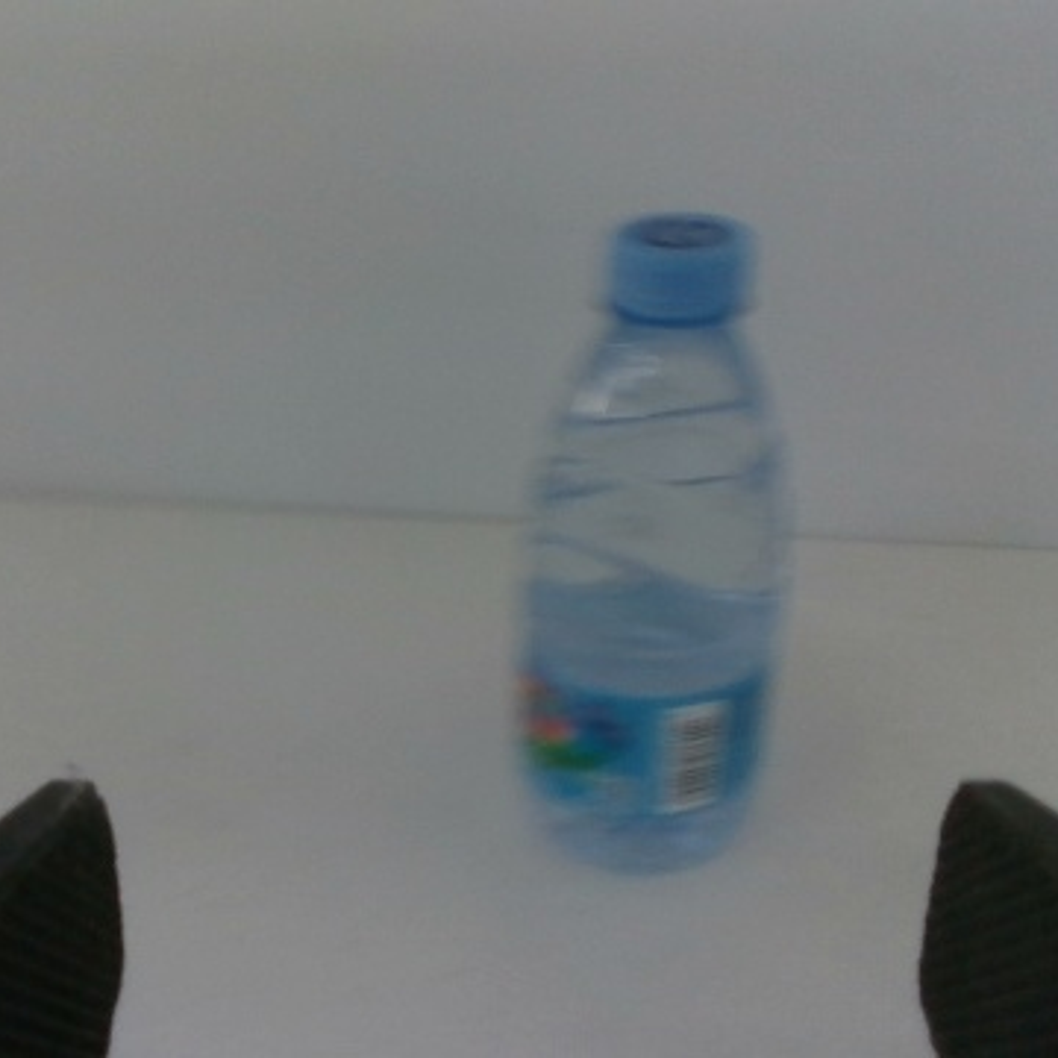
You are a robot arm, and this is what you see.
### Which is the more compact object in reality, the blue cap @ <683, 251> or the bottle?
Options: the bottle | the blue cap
the blue cap

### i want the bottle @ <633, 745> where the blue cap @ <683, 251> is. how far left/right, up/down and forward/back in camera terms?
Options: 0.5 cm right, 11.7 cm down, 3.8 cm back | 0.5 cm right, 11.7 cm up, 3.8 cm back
0.5 cm right, 11.7 cm up, 3.8 cm back

